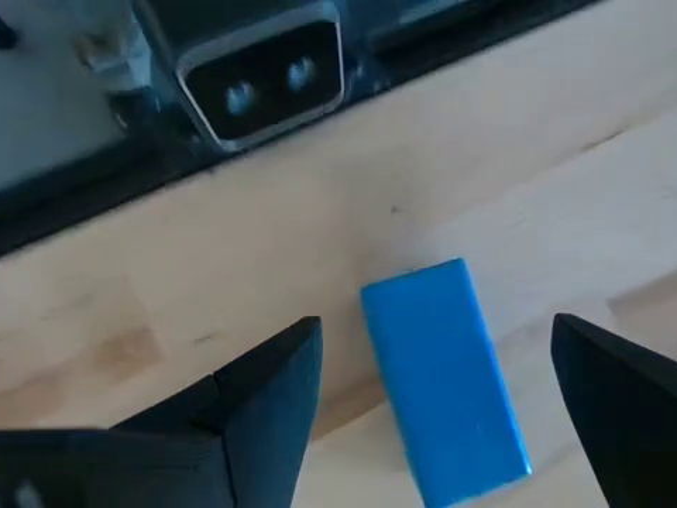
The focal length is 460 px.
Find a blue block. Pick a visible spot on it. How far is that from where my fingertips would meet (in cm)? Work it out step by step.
Where the fingertips would meet: at (442, 333), depth: about 10.9 cm
Blue block: at (467, 457), depth: about 12.1 cm
Ahead = object depth - fingertip depth = 12.1 - 10.9 = 1.2 cm
Right of the fingertips: about 0.8 cm
Down from the fingertips: about 3.5 cm
Straight-line distance = sqrt(ahead^2 + right^2 + down^2) = sqrt(1.2^2 + 0.8^2 + 3.5^2) = 3.8 cm
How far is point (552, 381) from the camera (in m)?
0.158
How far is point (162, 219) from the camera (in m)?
0.154
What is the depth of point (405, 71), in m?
0.173
